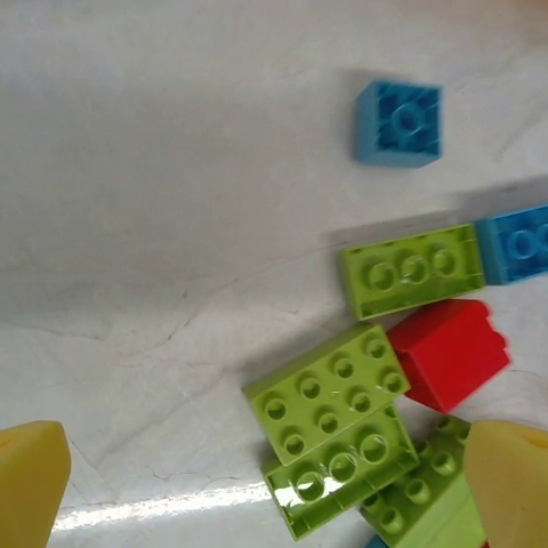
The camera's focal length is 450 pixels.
Reading the image from its top edge downward, does the red brick at pixel (448, 352) come before the small blue square brick at pixel (397, 121)? Return JSON. -> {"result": "no"}
The red brick at pixel (448, 352) lands on which side, left or right, if the image is flipped top-to-bottom? Return JSON. -> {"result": "right"}
